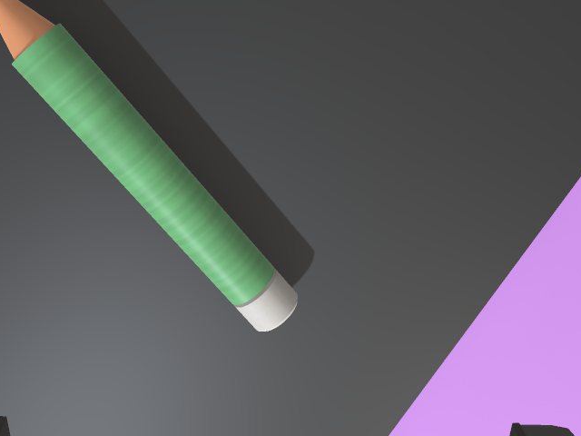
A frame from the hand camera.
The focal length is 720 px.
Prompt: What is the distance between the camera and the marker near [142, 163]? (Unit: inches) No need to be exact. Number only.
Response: 7

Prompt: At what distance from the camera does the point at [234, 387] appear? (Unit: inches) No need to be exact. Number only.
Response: 9

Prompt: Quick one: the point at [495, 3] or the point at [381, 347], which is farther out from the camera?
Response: point at [381, 347]

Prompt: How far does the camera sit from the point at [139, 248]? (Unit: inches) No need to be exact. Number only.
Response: 8

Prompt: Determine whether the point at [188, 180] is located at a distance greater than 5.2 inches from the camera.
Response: yes

